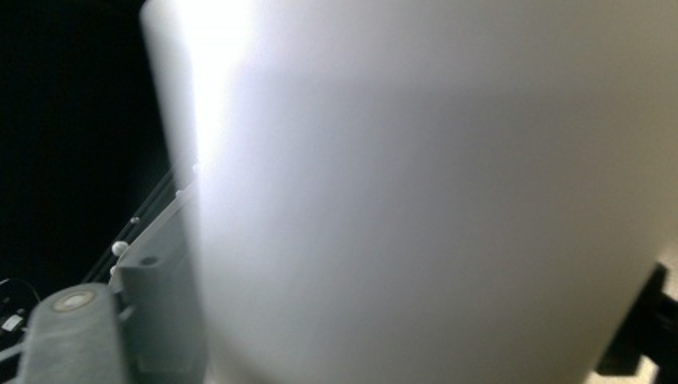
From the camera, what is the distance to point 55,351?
5.1cm

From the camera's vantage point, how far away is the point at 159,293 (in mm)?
65

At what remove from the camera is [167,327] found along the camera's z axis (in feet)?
0.22

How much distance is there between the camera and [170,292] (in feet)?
0.22
